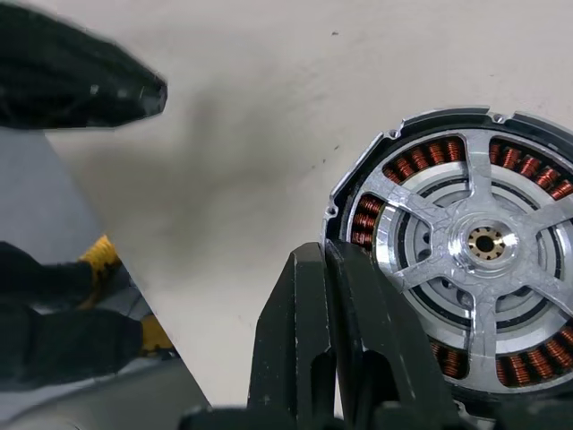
**Give the pixel coordinates of the spoked rotor. If something is missing from the image, reply 'missing'.**
483,242

